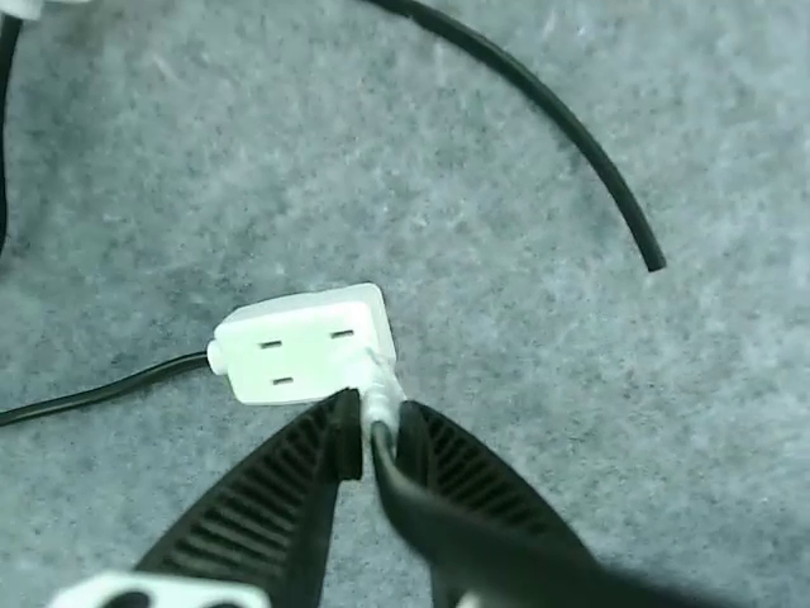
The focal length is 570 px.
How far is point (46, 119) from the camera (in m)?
0.164
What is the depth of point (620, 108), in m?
0.145
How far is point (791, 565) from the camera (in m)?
0.193
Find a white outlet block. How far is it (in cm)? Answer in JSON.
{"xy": [280, 348], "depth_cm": 16.3}
